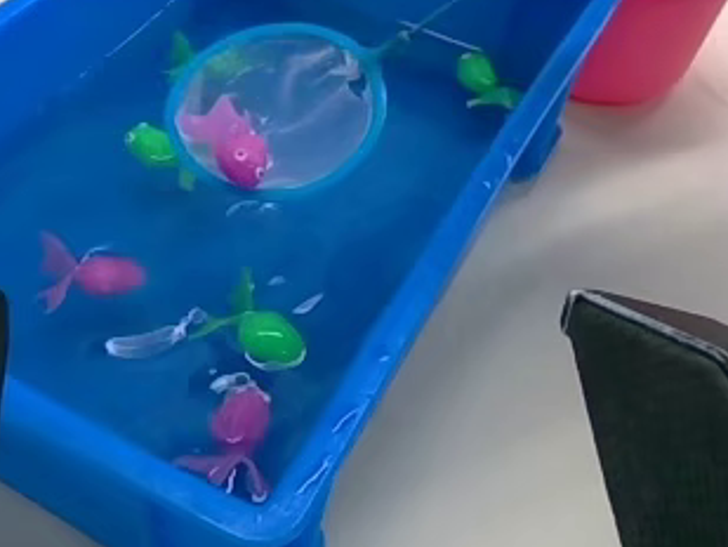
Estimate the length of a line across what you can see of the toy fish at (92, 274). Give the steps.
Real size ≈ 3.5 cm
Opposite edges: (46, 273), (145, 277)
Size in pixels = √((145 - 46)² + (277 - 273)²) = 99 px
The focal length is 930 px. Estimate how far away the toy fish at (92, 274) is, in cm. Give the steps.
Depth = focal length · real size / size in pixels = 930 · 3.5 / 99 = 32.9 cm
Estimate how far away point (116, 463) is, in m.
0.217
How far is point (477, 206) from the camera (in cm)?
26.8
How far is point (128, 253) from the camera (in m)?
0.335
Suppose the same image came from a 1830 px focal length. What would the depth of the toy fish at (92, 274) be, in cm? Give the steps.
Depth = focal length · real size / size in pixels = 1830 · 3.5 / 99 = 64.7 cm
